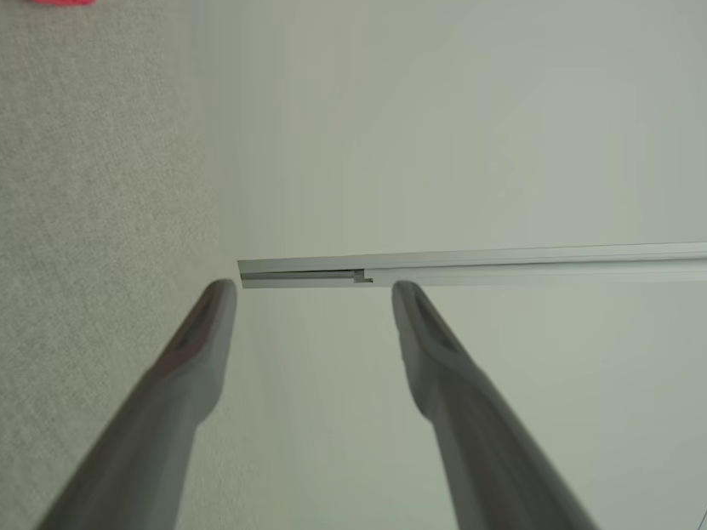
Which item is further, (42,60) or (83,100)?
(83,100)

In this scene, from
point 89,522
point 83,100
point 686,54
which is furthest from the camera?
point 686,54

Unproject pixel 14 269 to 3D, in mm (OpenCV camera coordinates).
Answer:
(-130, 2, 150)

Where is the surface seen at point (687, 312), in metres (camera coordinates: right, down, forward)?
(0.600, 0.087, 0.775)

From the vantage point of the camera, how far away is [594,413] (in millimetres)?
880

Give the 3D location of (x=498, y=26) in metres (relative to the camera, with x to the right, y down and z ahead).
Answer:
(0.201, -0.331, 0.590)

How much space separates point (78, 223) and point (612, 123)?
0.712 meters

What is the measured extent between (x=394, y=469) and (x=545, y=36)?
2.971ft

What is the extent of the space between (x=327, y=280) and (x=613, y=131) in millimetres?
514

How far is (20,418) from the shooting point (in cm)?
15.0

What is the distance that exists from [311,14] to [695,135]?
59.5cm

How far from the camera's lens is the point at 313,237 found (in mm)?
737

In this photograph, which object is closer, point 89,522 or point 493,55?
point 89,522

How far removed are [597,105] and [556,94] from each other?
63mm

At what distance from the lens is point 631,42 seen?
590 millimetres

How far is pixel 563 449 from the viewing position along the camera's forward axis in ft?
3.048

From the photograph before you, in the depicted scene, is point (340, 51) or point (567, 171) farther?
point (567, 171)

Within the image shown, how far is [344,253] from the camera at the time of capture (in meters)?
0.750

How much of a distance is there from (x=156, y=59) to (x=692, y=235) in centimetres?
82.2

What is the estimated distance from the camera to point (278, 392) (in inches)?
35.33

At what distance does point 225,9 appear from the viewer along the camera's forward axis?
583 millimetres

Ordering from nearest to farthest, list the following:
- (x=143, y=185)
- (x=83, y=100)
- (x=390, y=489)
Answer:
(x=83, y=100)
(x=143, y=185)
(x=390, y=489)

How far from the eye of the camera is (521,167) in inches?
26.57
